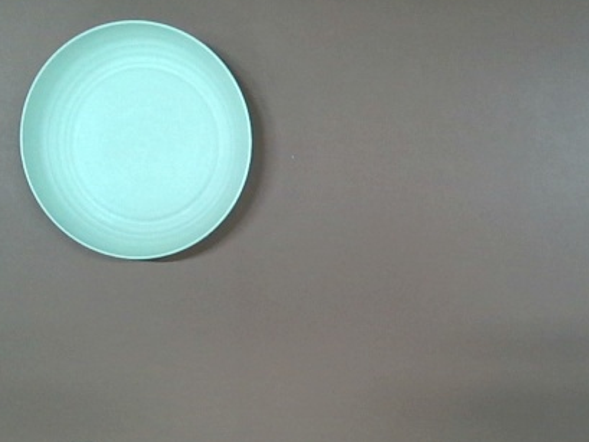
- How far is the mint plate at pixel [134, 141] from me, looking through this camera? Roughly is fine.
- 22 in
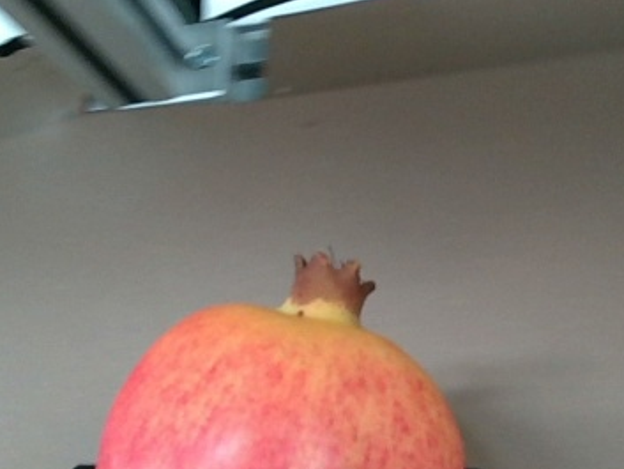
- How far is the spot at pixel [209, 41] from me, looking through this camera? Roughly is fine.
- 12 in
